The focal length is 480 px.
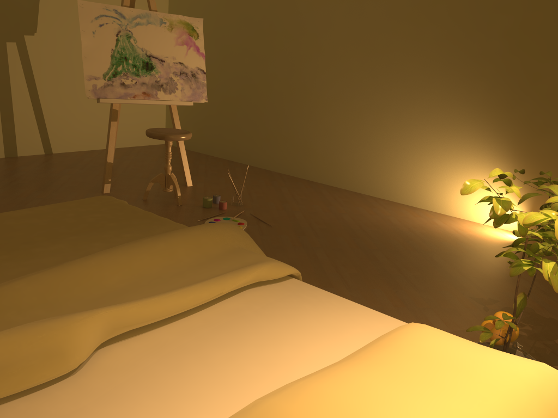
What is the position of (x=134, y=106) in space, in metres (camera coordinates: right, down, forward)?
(-1.73, -1.23, 5.78)

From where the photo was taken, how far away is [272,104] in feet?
16.9

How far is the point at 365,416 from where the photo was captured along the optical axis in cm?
81

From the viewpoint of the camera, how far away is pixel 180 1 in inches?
224

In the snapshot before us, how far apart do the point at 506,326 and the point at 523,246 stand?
0.30 metres

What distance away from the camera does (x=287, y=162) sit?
5147 millimetres

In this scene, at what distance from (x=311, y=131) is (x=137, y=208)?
2977 mm

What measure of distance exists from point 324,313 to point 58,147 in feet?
14.9

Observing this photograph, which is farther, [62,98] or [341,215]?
[62,98]

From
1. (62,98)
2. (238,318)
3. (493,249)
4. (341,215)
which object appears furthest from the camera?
(62,98)

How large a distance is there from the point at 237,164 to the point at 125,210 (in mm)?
3348

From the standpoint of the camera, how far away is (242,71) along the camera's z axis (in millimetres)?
5304

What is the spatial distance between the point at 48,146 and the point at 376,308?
13.5 feet

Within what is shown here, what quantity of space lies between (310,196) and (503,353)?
335 cm

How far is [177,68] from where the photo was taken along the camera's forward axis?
162 inches

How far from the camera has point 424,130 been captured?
420 centimetres

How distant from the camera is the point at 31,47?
15.4 feet

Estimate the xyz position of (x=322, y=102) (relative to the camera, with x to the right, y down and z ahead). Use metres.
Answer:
(0.43, -1.05, 4.77)

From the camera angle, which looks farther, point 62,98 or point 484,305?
point 62,98

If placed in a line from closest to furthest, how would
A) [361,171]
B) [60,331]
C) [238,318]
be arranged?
[60,331] < [238,318] < [361,171]

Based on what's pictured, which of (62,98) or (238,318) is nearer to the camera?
(238,318)

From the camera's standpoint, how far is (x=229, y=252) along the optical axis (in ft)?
5.91

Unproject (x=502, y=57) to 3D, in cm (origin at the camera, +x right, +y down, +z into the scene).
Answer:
(173, -117, 373)
